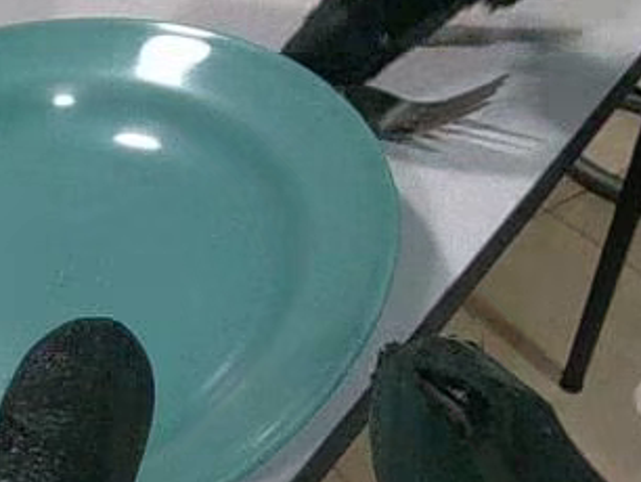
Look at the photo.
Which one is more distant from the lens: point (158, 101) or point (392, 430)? point (158, 101)
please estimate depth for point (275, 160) 27.3cm
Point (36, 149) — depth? 29.2cm
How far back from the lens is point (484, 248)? 27.3cm
